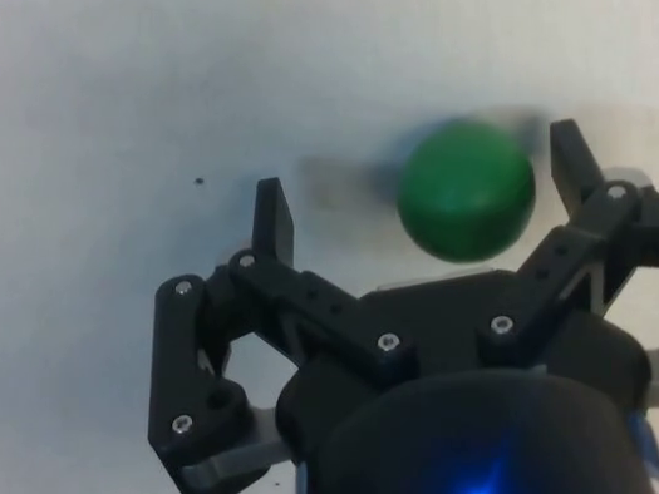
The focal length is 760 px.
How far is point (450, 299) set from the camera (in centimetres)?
15.1

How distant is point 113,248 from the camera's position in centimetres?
28.6

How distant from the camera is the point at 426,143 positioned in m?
0.228

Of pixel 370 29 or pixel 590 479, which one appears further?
pixel 370 29

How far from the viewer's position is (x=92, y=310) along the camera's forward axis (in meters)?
0.306

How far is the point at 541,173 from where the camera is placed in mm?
260

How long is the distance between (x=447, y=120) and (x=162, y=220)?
10.7 centimetres

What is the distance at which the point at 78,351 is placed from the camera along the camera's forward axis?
12.67 inches

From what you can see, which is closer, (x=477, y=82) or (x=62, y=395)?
(x=477, y=82)

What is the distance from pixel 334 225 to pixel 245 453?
138mm

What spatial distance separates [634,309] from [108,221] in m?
0.202

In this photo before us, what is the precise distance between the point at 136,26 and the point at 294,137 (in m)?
0.059

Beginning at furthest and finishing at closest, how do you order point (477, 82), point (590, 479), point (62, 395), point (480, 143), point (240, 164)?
point (62, 395) → point (240, 164) → point (477, 82) → point (480, 143) → point (590, 479)

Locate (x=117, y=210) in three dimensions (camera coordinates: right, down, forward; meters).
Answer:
(-0.076, -0.013, 0.274)

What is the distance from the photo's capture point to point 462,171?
21.4 cm

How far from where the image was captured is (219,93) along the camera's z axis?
0.801ft

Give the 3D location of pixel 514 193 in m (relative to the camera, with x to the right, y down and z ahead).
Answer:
(0.051, -0.015, 0.214)

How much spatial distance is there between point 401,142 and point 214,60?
6.5cm

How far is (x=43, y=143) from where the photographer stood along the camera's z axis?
0.846ft

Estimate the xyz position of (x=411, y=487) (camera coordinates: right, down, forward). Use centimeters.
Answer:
(1.1, 3.3, 10.4)

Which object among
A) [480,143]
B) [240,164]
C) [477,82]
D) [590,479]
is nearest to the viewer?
[590,479]

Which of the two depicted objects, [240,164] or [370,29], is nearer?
[370,29]

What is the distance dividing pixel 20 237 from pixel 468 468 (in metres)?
0.226
